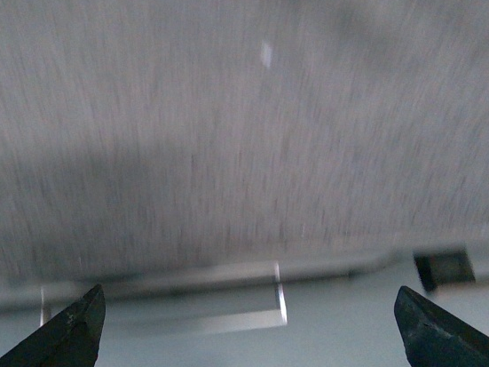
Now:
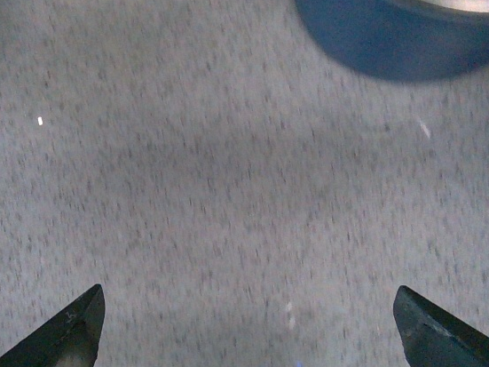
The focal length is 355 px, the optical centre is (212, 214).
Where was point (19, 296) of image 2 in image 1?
out of view
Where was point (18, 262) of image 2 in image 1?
out of view
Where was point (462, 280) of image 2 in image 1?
[313, 85]
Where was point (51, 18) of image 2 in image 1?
out of view
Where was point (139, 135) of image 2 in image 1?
out of view
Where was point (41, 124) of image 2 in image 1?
out of view
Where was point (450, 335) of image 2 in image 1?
on the gripper
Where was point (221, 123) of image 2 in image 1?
out of view
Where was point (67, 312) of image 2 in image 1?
on the gripper
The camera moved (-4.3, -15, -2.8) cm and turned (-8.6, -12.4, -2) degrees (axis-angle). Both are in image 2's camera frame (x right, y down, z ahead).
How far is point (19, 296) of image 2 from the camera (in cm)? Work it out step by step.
Match in image 1: out of view, so can't triangulate
Depth by eye ≈ 25.7 cm
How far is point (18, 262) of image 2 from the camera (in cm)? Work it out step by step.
Match in image 1: out of view, so can't triangulate
Depth by eye ≈ 25.9 cm
